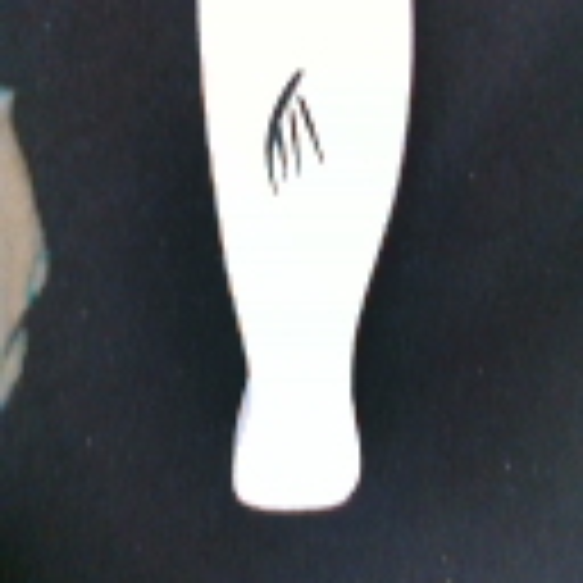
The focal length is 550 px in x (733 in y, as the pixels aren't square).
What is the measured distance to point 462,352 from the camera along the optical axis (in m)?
0.11

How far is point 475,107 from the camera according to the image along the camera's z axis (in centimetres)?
8.8

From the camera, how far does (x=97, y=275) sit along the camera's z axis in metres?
0.11

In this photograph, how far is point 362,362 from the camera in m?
0.11

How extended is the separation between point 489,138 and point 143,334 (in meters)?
0.07

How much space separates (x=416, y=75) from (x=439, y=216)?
0.02 m

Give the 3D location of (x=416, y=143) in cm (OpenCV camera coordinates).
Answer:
(2.1, -1.9, 9.1)

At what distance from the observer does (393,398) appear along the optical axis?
111 millimetres

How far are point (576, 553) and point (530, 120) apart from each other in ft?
0.24

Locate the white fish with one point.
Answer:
(293,230)

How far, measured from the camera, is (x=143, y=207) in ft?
0.33

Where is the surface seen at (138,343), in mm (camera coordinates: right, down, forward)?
(-31, 7, 113)

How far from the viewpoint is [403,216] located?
0.317 feet

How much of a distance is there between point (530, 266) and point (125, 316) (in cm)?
7.6

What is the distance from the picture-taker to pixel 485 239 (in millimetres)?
96
